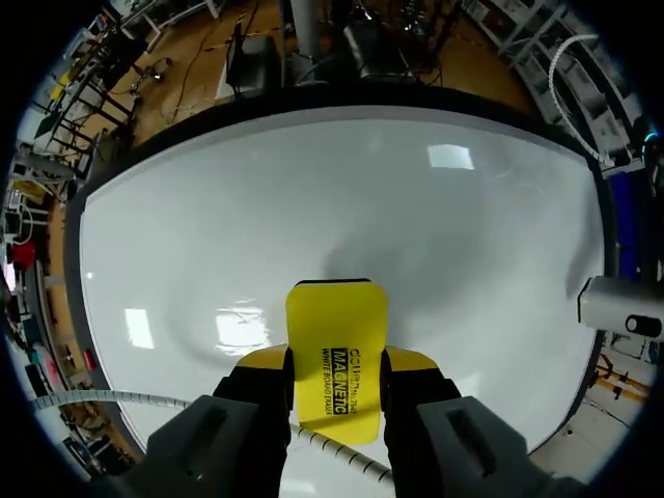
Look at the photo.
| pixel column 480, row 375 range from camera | 15.7 cm |
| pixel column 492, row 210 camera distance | 15.8 cm |
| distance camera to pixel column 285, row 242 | 15.8 cm |
